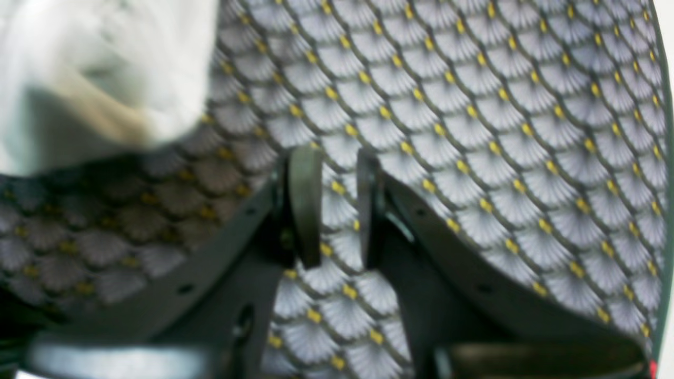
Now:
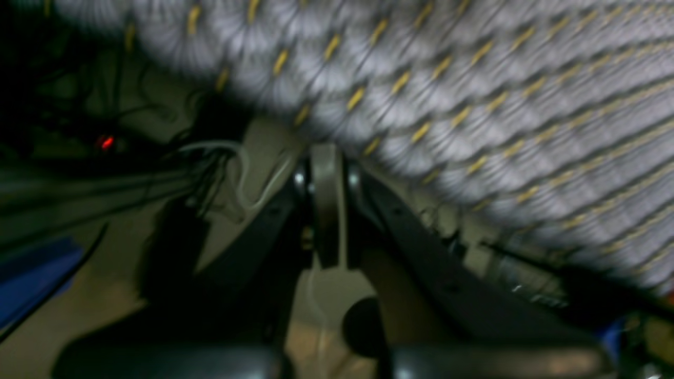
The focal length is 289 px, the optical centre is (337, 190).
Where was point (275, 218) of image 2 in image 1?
on the gripper
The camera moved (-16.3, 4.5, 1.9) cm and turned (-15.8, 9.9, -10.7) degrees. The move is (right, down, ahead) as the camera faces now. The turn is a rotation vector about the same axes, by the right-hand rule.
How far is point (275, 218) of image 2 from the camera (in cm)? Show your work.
In image 1: it moves with the camera, so can't triangulate
Depth ≈ 8.1 cm
